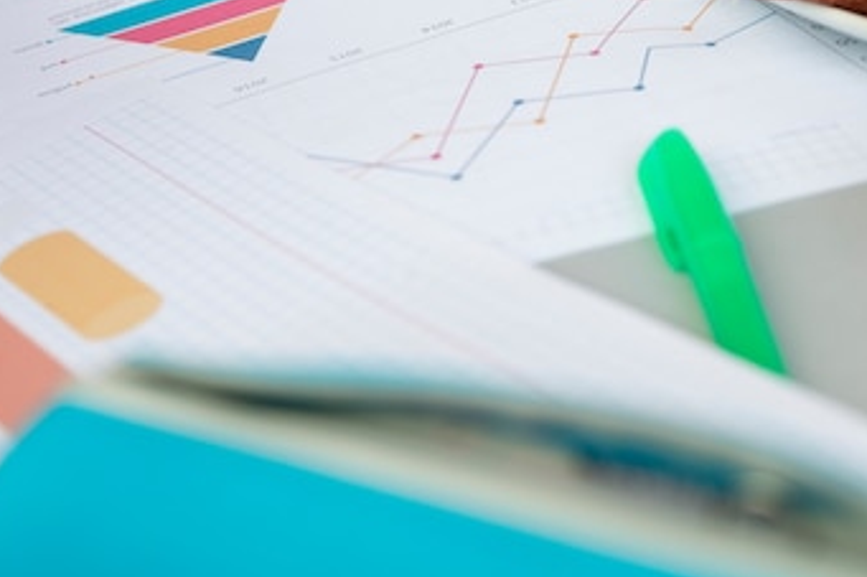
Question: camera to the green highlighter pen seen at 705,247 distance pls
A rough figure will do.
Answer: 0.57 m

